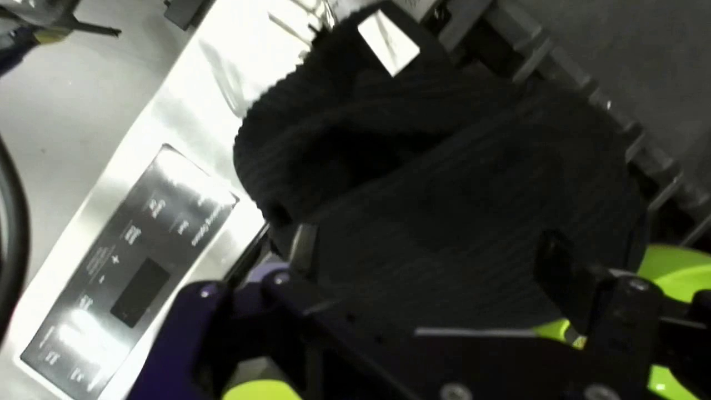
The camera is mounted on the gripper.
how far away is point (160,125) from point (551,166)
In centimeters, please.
28.5 cm

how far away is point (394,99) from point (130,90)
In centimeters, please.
23.4 cm

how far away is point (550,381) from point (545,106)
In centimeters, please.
14.2 cm

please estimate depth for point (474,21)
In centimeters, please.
28.0 cm

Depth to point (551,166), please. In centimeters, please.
19.6 cm

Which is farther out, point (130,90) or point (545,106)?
point (130,90)

